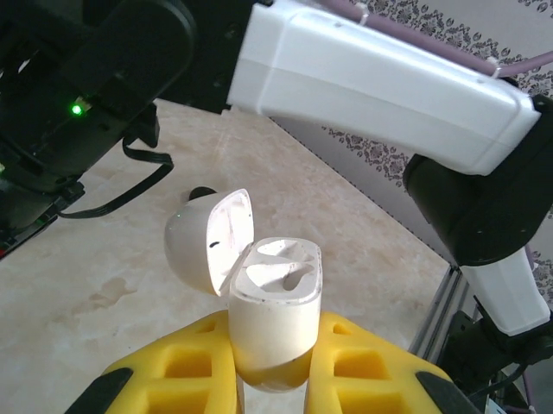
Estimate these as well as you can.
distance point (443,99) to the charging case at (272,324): 18 centimeters
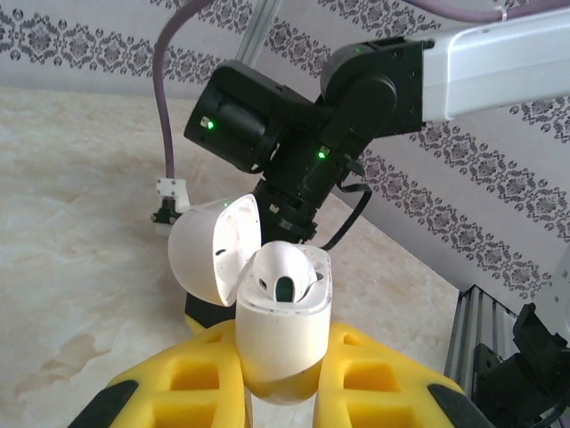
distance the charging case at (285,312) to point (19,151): 47 centimeters
